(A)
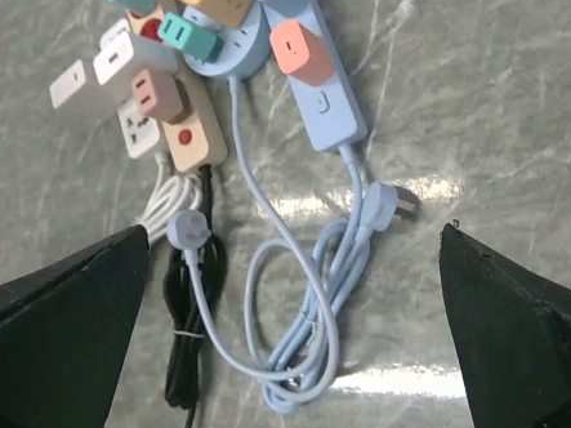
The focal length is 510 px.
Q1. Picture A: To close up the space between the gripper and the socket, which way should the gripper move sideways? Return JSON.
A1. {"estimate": "right"}

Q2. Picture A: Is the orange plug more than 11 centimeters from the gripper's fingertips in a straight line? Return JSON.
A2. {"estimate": true}

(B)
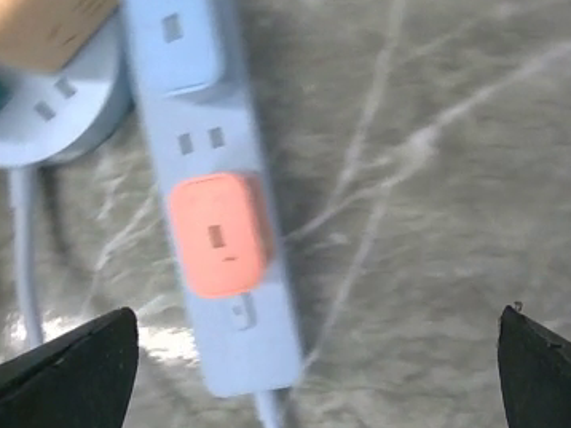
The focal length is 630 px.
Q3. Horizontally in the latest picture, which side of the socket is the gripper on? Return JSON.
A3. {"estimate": "right"}

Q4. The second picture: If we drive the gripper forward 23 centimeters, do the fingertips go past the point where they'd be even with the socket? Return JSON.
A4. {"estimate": true}

